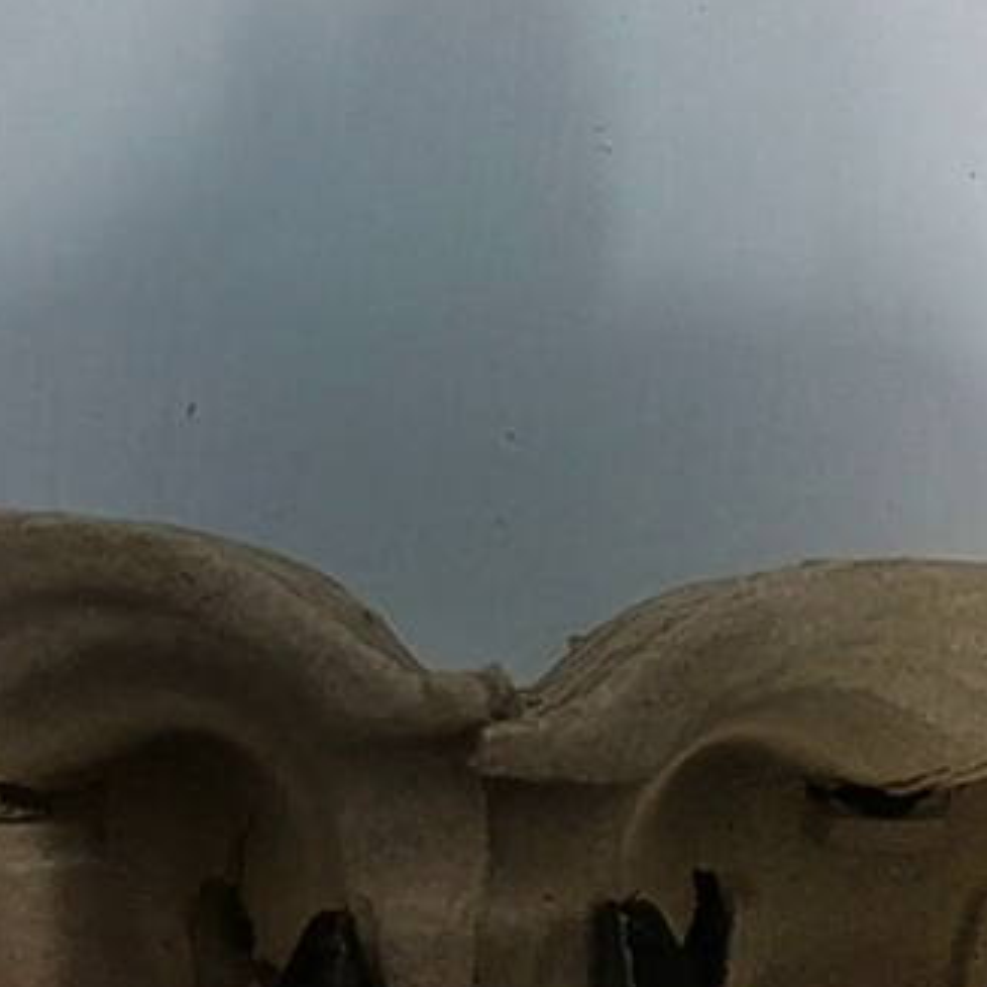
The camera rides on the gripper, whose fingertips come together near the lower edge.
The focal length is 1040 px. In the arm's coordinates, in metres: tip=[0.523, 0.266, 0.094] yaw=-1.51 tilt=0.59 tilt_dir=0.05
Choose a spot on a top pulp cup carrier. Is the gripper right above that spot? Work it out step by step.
Top pulp cup carrier: at (455, 821)
Where the gripper would land: (486, 959)
Error right in the image ~ -0.003 m
Error up in the image ~ 0.018 m
Image right, in the arm's axes = (cos(yaw), sin(yaw)) = (cos(-1.51), sin(-1.51)) = (0.061, -0.998)
Image up, in the arm's axes = (-sin(yaw), cos(yaw)) = (0.998, 0.061)
Move = error right * image right + error up * image up = -0.003 * (0.061, -0.998) + 0.018 * (0.998, 0.061) = (0.018, 0.004) m
Target = tip + move = (0.523, 0.266) + (0.018, 0.004) = (0.541, 0.270) m
Length of the move = sqrt(0.018**2 + 0.004**2) = 0.018 m
Lined up (within 0.02 m)? 0.018 < 0.02, so yes
